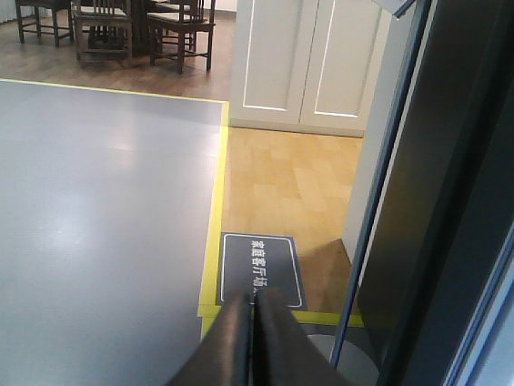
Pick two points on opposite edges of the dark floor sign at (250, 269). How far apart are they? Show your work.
Real size ~ 30.2 cm
Endpoints: (220, 267), (300, 273)
Apparent size = sqrt((300 - 220)**2 + (273 - 267)**2) = 80 px
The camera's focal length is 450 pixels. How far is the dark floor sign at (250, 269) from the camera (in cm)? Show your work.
Distance = focal length * real size / apparent size = 450 * 30.2 / 80 = 169.9 cm
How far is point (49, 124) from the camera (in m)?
2.877
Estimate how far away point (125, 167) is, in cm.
238.7
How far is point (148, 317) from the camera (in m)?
1.422
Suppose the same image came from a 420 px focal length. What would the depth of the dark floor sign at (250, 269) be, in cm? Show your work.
Distance = focal length * real size / apparent size = 420 * 30.2 / 80 = 158.6 cm
